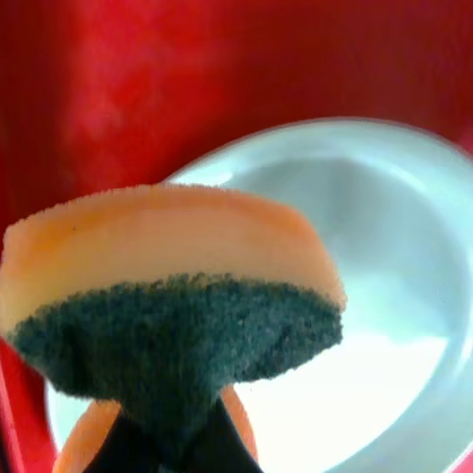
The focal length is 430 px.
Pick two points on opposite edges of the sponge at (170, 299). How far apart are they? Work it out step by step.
True size ≈ 3.9 cm
Edge pixels: (92, 196), (233, 382)
Apparent size = √((233 - 92)² + (382 - 196)²) = 233 px
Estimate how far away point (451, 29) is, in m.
0.143
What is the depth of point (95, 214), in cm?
7.0
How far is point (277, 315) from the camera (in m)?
0.071
